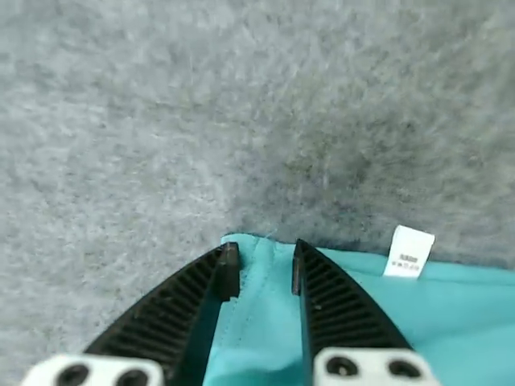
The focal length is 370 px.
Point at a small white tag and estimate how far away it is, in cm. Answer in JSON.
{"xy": [409, 252], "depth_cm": 13.4}
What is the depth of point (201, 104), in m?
0.113
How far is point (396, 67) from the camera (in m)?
0.108
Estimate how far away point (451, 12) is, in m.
0.101
